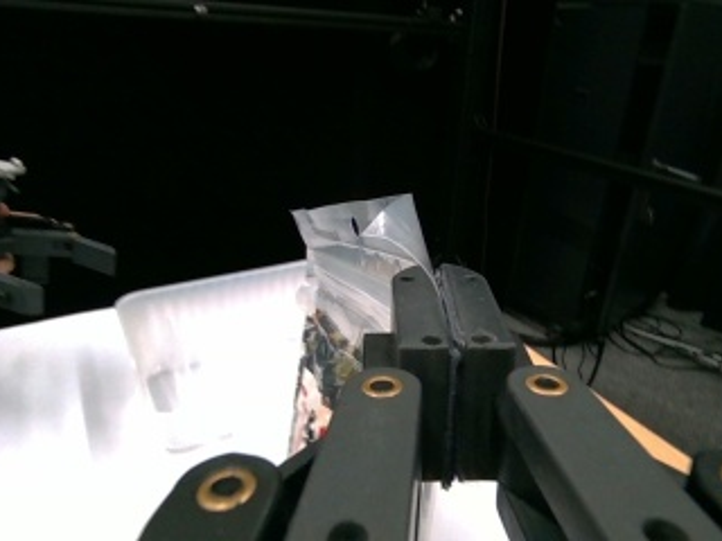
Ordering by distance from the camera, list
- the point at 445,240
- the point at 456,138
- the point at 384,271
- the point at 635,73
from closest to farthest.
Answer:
the point at 384,271
the point at 635,73
the point at 456,138
the point at 445,240

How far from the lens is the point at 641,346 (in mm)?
1782

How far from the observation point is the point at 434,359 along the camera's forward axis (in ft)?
0.249

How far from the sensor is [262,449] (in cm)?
42.9

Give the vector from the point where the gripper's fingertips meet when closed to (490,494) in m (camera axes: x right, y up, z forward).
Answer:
(0.089, -0.176, 0.279)

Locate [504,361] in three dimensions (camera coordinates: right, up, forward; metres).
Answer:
(0.022, -0.014, 0.075)

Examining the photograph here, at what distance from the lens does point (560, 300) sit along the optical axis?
1.679 m

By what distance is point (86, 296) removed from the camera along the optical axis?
1.254 metres

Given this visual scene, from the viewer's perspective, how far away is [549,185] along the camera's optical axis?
1.606 metres

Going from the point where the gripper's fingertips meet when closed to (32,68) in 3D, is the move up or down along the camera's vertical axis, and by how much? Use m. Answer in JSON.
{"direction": "up", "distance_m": 0.414}

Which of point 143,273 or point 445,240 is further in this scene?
point 445,240

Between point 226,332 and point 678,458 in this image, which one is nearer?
point 678,458

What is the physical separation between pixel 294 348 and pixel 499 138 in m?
1.085

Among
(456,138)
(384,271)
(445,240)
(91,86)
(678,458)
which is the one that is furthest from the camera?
(445,240)

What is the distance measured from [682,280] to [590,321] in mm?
599

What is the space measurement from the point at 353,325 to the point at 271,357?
443mm

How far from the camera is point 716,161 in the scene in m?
1.732

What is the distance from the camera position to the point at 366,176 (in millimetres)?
1548

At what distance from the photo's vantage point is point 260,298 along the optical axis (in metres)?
0.550

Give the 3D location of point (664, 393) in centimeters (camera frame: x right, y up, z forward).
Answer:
(99.9, -40.5, 154.2)

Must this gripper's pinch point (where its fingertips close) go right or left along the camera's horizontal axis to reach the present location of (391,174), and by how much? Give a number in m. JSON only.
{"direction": "right", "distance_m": 0.085}

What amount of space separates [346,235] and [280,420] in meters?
0.341

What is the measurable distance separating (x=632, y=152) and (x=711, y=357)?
0.865 meters

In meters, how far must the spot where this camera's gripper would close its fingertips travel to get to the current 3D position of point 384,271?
0.029

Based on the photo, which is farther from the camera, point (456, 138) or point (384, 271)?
point (456, 138)

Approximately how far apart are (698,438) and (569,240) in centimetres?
70.2

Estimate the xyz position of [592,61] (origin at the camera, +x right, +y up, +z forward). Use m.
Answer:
(0.670, 0.604, 1.369)
